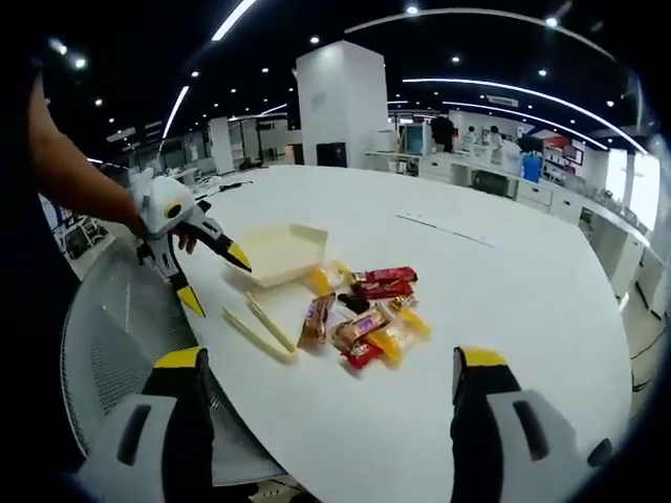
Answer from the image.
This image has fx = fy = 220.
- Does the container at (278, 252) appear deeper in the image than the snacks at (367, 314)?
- Yes
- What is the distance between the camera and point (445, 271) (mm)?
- Roughly 373mm.
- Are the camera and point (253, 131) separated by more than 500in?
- No
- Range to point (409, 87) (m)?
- The camera is 4.621m from point (409, 87).
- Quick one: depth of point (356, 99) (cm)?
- Depth: 259.1cm.
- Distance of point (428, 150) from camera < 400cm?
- Yes
